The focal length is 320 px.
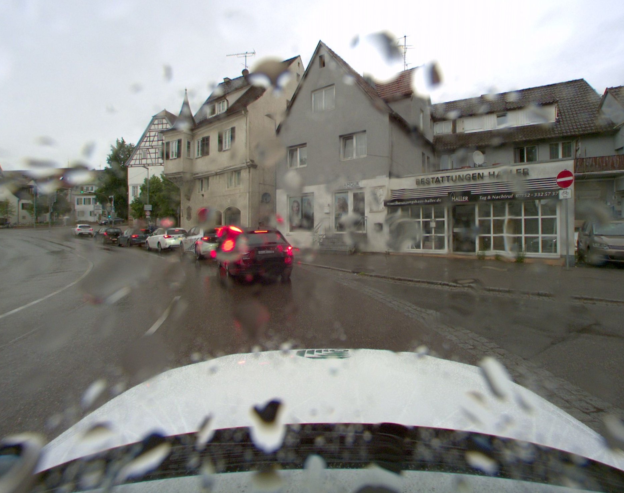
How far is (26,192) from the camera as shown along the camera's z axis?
67593 mm

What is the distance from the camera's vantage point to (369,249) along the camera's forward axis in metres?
16.3

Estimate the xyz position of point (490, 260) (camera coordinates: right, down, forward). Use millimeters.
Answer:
(6843, 530, 12285)

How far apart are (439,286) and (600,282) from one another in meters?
4.30

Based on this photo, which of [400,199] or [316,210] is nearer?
[400,199]

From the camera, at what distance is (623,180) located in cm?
1811

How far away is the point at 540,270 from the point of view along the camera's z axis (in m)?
9.87

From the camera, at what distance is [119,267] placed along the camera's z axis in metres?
13.0

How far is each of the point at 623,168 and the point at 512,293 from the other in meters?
17.8

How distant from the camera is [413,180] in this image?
14894 mm

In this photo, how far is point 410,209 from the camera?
14576mm

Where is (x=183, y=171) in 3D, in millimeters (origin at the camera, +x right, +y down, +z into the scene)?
(-10176, -5903, 25562)

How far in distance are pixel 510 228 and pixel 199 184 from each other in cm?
2240

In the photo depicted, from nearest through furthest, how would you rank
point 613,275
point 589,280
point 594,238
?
point 589,280
point 613,275
point 594,238

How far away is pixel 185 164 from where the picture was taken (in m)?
25.6

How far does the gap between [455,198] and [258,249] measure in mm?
8964

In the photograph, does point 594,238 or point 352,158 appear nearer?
point 594,238

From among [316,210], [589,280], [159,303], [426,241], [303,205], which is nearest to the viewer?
[159,303]

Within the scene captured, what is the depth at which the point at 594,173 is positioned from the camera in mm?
18304

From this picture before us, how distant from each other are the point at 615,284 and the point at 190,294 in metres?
10.5

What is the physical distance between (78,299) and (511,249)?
1400 centimetres

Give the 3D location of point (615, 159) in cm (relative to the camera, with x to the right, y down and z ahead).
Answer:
(1725, -490, 1775)

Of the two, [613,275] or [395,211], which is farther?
[395,211]
